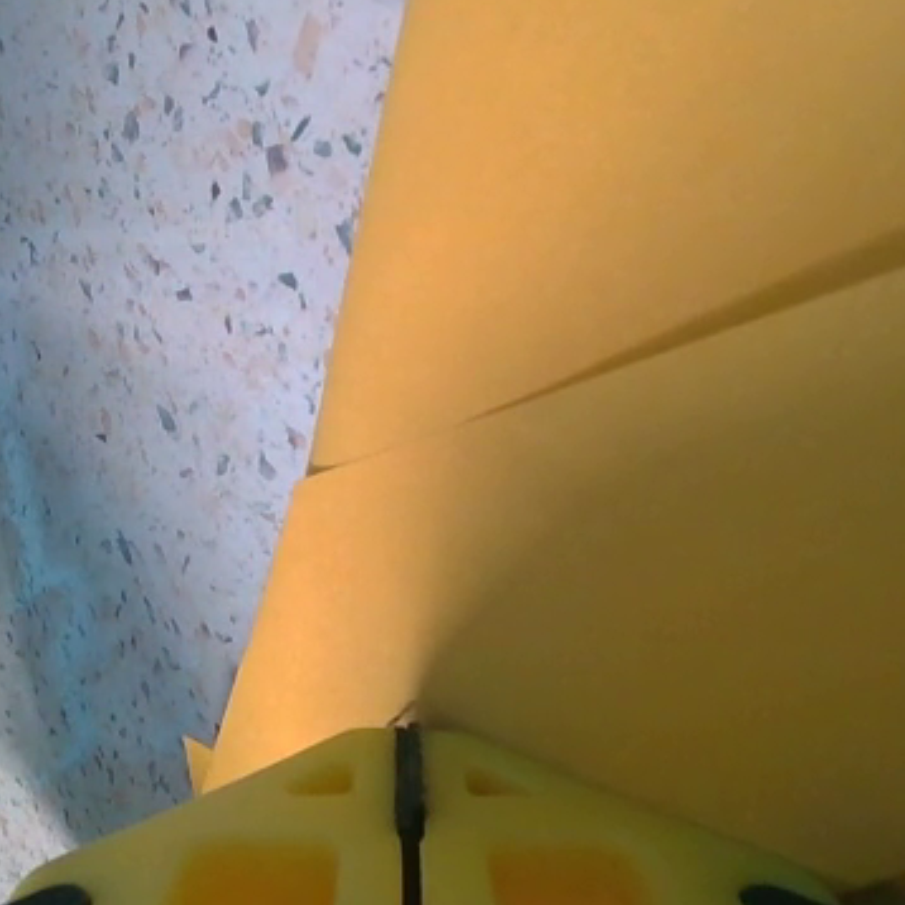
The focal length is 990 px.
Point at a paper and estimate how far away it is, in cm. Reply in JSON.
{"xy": [830, 580], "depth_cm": 6.1}
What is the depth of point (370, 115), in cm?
8.5
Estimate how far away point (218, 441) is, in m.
0.115
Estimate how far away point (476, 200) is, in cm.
7.7
